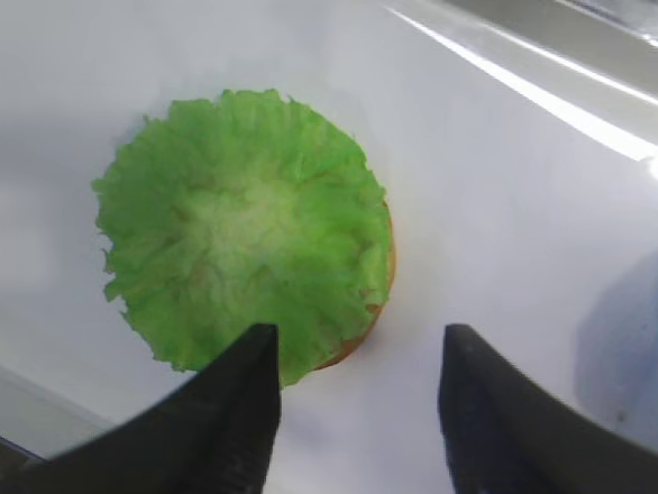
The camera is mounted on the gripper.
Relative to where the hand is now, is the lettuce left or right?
Left.
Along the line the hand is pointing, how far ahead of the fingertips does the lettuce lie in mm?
102 millimetres.
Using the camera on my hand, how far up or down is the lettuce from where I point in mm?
Up by 2 millimetres.
